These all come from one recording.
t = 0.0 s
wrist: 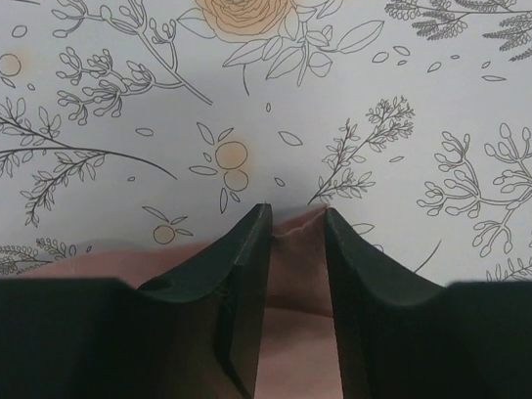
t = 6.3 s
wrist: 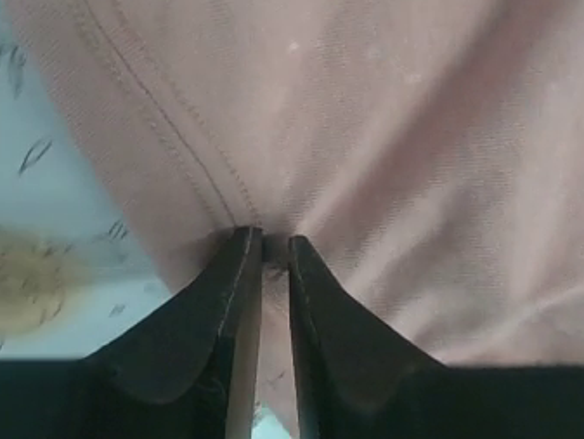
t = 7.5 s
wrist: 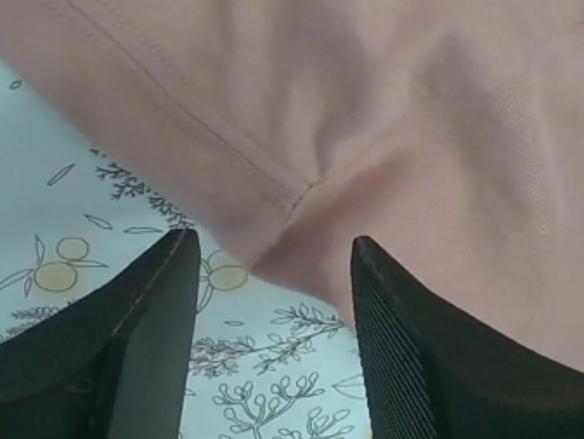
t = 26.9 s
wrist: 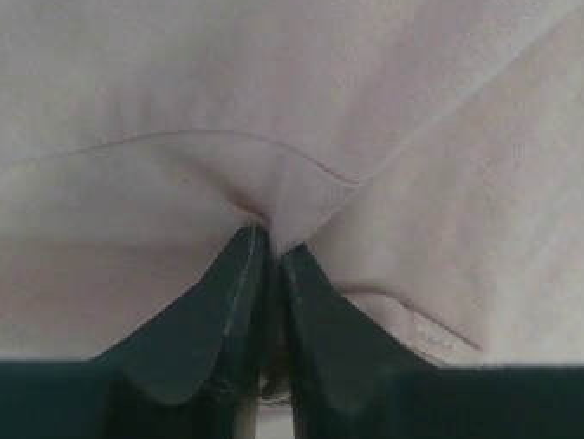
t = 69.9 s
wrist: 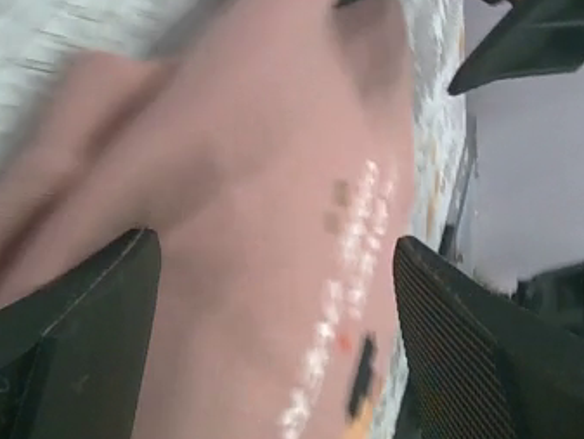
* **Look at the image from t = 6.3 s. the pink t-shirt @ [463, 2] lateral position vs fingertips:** 3.9cm right
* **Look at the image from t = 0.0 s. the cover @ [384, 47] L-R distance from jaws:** 3.5cm right
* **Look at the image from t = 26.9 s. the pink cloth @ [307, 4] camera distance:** 13.0cm
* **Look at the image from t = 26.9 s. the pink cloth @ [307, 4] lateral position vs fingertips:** 0.7cm right
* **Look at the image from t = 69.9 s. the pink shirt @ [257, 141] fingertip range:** 4.6cm
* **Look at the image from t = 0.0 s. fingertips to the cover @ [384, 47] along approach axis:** 5.0cm
